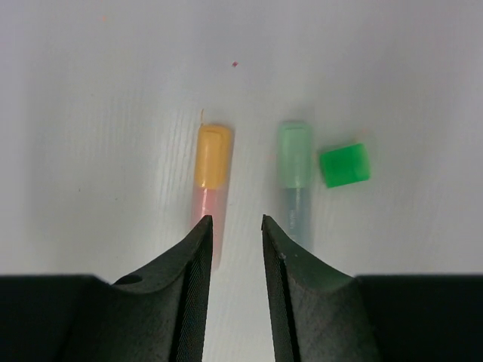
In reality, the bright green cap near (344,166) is 3.2 cm wide.
